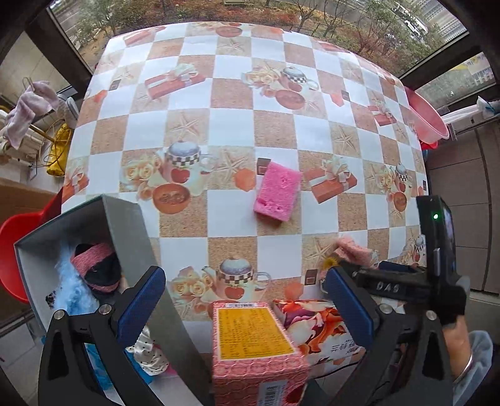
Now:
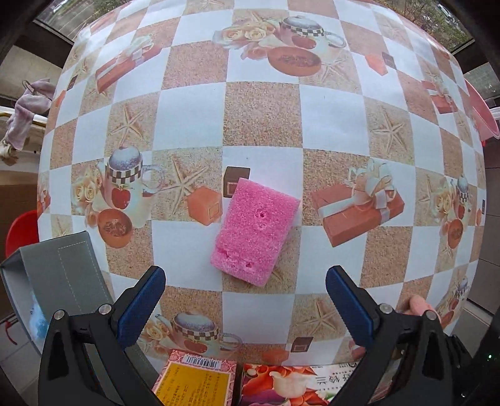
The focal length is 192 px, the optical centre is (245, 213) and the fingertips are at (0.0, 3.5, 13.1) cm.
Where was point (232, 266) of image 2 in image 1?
[269, 209]
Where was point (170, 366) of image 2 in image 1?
[219, 311]
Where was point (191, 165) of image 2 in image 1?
[236, 156]
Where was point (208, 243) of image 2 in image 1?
[249, 201]
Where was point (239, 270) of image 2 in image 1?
[274, 211]
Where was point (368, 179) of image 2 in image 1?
[333, 166]
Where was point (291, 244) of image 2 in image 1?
[296, 201]
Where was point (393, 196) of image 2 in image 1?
[349, 175]
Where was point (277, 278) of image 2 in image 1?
[290, 223]
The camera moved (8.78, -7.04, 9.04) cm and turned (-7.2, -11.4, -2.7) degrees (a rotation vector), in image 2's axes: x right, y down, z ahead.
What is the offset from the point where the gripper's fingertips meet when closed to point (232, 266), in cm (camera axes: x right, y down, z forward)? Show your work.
In image 1: (269, 209)
Lens distortion: small
Corrected for the turn = (269, 209) rotated by (7.2, 11.4, 2.7) degrees = (311, 186)
Parallax in y = 186 − 266 = -80 px
Pixels from centre = 186 − 213 = -27 px
Depth = (focal length × move down − pixels from centre × move ahead) ÷ parallax = (192 × (-7.04) − (-27) × 9.04) ÷ (-80) = (-1351.68 − (-244.08)) ÷ (-80) = -1107.6 ÷ (-80) = 13.8 cm
Right of the camera = (x − centre x) × depth ÷ focal length = (232 − 245) × 13.8 ÷ 192 = -0.9 cm
Down from the camera = (y − centre y) × depth ÷ focal length = (266 − 213) × 13.8 ÷ 192 = 3.8 cm
Offset = (right, down, depth) − fingertips = (-0.9, 3.8, 13.8) − (0.0, 3.5, 13.1) = (-0.9, 0.3, 0.7) cm
Is that point where the fingertips would close? maybe
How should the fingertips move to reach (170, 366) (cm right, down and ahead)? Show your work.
In image 1: (219, 311)
Lens distortion: too large to triangulate
Estimated depth ≈ 14.6 cm
Right of the camera ≈ -8.0 cm
Down from the camera ≈ 16.6 cm
Offset = (right, down, depth) − fingertips = (-8.0, 16.6, 14.6) − (0.0, 3.5, 13.1) = (-8.0, 13.1, 1.5) cm
Is that point where the fingertips would close? no
